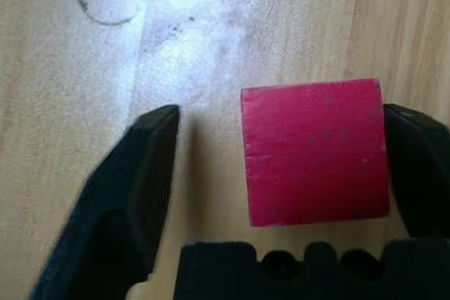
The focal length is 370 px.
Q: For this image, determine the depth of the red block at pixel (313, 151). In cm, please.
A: 10.0 cm.
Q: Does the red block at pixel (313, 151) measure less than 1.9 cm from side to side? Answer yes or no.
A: No.
